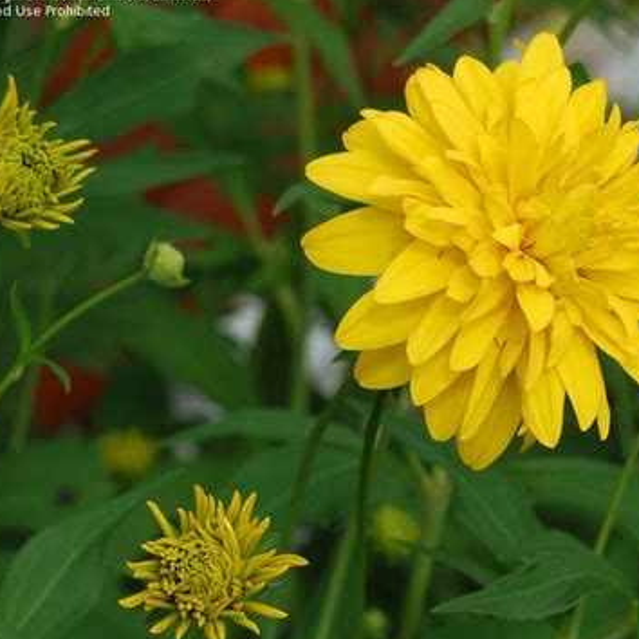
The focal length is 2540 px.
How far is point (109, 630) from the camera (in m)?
0.723
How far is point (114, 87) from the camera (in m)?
0.683
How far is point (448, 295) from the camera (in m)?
0.499
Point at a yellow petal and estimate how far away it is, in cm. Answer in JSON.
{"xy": [356, 242], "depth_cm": 51.5}
